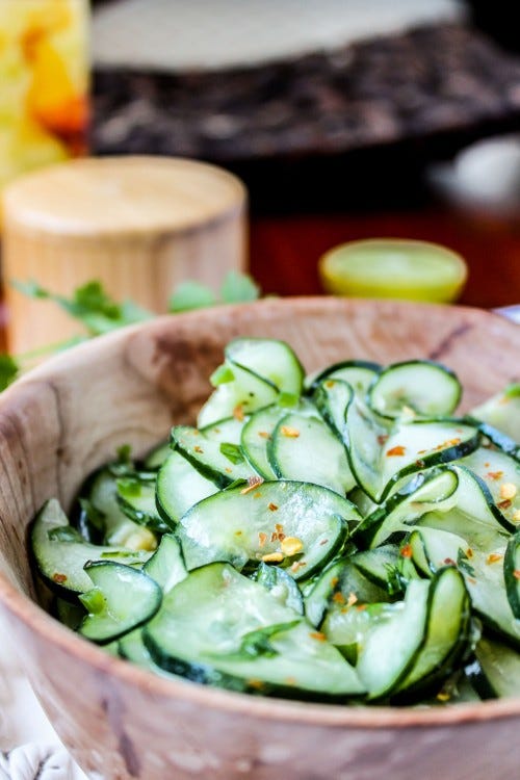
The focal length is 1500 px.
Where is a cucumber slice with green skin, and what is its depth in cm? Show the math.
Pixel: (243, 640)
Opposite edges: (160, 611), (362, 687)
Apparent size = √((362 - 160)² + (687 - 611)²) = 216 px
Real size ≈ 5.2 cm
Depth = focal length × real size / apparent size = 1500 × 5.2 / 216 = 36.1 cm
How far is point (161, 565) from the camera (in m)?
0.400
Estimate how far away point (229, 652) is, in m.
0.361
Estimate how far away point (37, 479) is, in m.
0.461
